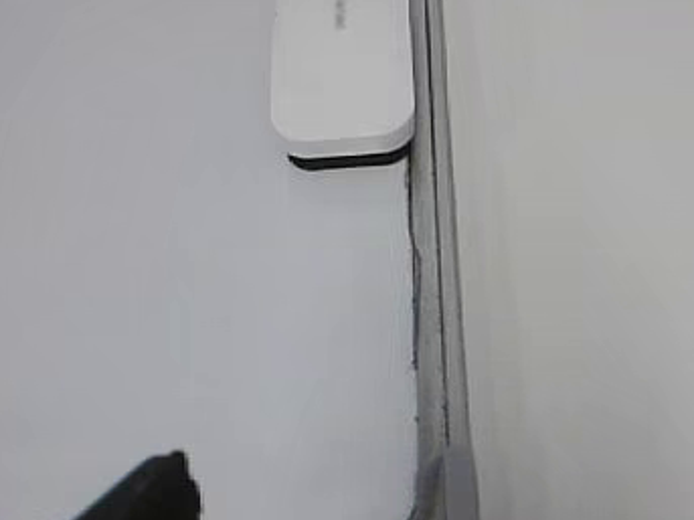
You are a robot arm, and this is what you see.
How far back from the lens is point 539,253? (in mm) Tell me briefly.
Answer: The depth of point 539,253 is 395 mm.
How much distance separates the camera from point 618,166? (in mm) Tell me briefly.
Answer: The camera sees point 618,166 at a depth of 418 mm.
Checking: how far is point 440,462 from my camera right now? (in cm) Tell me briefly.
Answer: Point 440,462 sits 32.7 cm from the camera.
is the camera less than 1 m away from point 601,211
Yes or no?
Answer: Yes.
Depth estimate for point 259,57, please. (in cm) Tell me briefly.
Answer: The camera sees point 259,57 at a depth of 47.6 cm.
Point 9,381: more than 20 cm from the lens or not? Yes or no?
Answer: Yes.
